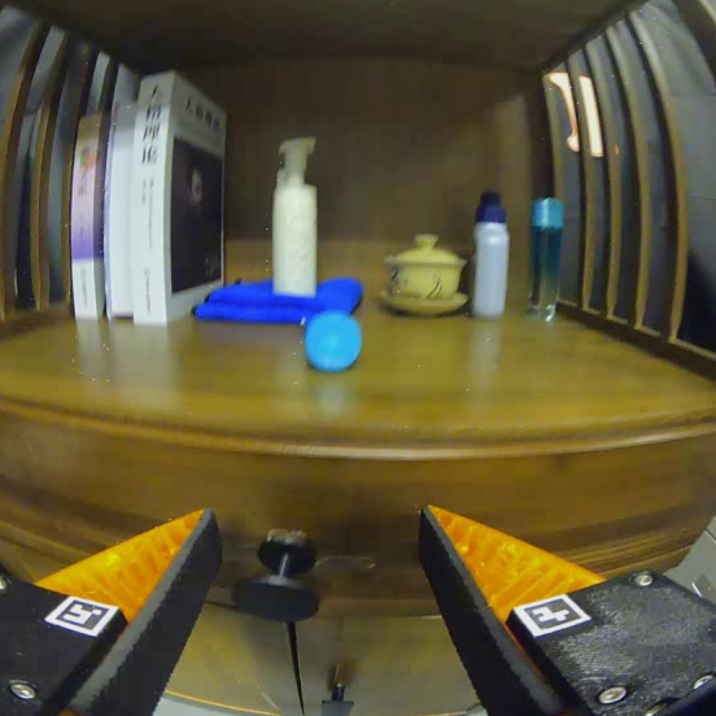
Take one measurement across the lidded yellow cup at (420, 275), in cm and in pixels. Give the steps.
True size ≈ 6.8 cm
Endpoints: (389, 275), (461, 275)
Size in pixels = 461 − 389 = 72 px
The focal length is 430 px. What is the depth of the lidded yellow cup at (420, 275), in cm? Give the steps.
Depth = focal length × true size / size in pixels = 430 × 6.8 / 72 = 40.6 cm
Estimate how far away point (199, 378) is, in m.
0.225
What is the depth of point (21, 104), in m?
0.244
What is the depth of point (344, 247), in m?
0.498
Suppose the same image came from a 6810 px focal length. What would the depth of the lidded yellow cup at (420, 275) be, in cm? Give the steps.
Depth = focal length × true size / size in pixels = 6810 × 6.8 / 72 = 643.2 cm
